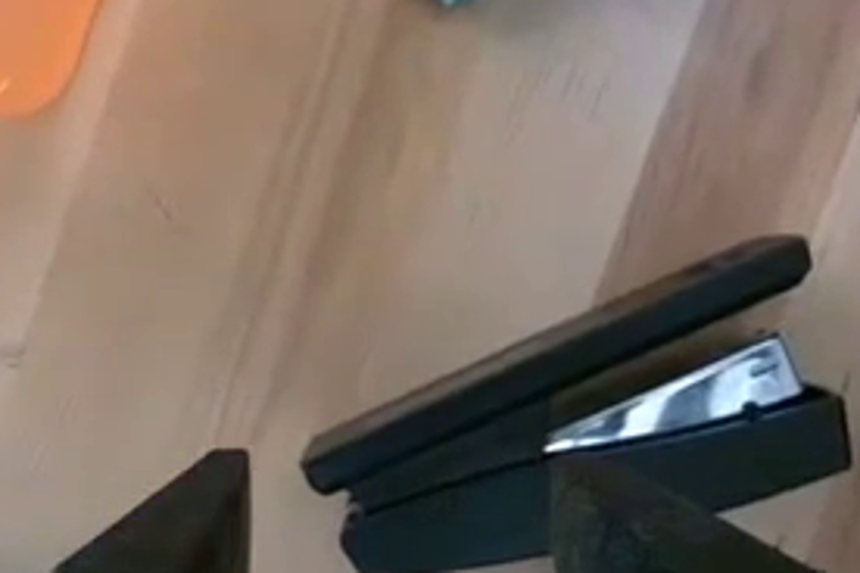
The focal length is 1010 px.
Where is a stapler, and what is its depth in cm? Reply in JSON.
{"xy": [711, 421], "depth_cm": 22.7}
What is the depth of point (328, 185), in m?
0.258
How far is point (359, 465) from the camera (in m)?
0.227
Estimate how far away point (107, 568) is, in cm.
7.7
